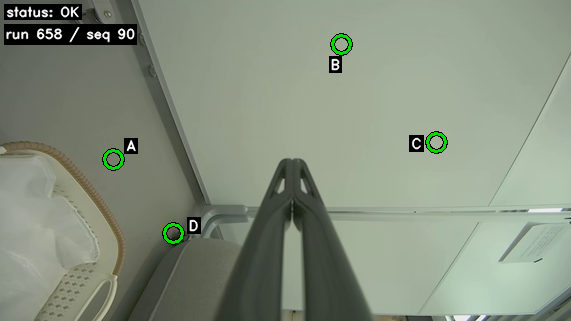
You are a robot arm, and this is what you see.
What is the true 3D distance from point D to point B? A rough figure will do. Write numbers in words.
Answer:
eighty-five centimetres
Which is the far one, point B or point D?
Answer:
point D
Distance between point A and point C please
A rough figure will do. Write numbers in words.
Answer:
ninety-three centimetres
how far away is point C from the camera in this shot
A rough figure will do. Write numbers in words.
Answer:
sixty-eight centimetres
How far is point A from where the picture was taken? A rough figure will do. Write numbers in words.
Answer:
fifty-six centimetres
